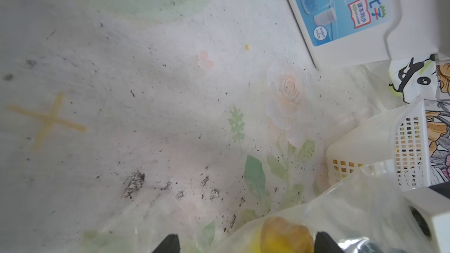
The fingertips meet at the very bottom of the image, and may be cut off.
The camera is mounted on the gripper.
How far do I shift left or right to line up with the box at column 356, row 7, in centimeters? Right 13 cm.
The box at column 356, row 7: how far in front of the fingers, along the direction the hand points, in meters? Around 0.21 m.
